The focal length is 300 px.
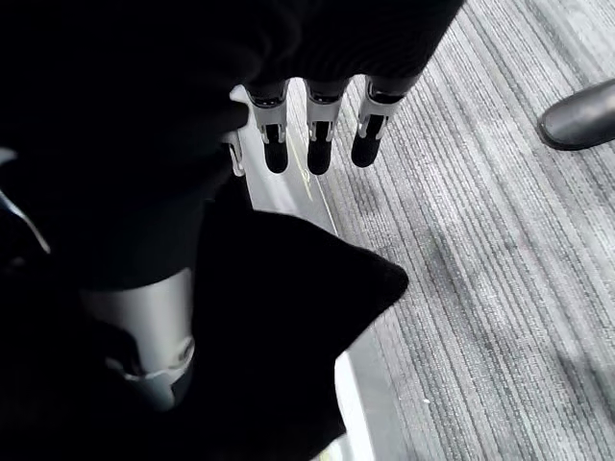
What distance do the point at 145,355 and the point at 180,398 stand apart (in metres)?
0.022

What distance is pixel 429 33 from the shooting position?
0.061 m

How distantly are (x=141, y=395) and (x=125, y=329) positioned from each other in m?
0.028

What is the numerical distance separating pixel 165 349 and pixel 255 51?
0.217 ft

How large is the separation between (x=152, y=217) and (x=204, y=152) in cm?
1.5

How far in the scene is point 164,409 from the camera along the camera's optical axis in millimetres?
87

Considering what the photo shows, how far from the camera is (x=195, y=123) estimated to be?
49 millimetres

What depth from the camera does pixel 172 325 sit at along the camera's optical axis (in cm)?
7.1

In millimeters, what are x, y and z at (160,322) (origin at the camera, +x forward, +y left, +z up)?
(68, 30, -17)

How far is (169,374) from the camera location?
0.256ft

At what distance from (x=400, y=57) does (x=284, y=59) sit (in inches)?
1.04

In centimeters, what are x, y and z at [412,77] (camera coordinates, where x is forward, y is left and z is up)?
(7.7, -3.0, 4.3)

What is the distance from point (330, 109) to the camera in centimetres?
12.1

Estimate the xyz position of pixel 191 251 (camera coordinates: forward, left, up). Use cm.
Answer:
(6.3, 2.1, -0.1)

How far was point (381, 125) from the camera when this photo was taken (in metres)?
0.132

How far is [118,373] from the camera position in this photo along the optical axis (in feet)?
0.254

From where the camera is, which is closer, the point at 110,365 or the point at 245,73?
the point at 245,73

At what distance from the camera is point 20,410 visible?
73 millimetres
